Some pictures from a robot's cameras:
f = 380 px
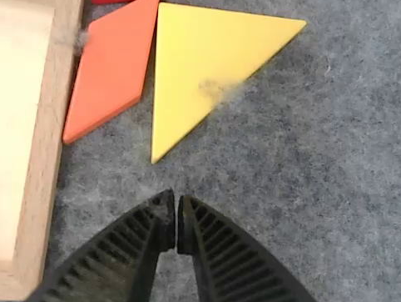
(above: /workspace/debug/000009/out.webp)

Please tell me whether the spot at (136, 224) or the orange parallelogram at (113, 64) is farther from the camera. the orange parallelogram at (113, 64)
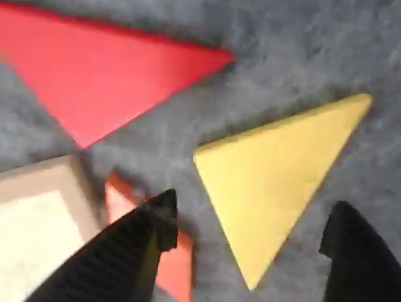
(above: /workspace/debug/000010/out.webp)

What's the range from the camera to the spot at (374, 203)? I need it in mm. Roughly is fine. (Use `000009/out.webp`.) 173 mm
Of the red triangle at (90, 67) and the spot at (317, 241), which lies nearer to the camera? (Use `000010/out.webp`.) the red triangle at (90, 67)
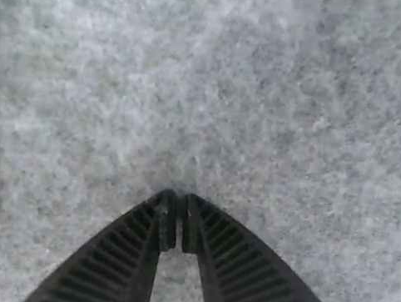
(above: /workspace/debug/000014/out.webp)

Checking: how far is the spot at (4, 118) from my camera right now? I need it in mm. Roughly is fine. 108 mm
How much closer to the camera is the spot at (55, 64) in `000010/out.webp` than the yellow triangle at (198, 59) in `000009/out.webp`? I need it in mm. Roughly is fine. 23 mm
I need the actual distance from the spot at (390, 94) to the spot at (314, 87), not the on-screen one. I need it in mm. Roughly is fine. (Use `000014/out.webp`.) 24 mm
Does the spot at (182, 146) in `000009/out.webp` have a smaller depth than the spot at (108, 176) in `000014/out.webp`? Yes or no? no
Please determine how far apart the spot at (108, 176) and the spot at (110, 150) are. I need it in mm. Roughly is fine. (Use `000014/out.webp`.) 8 mm
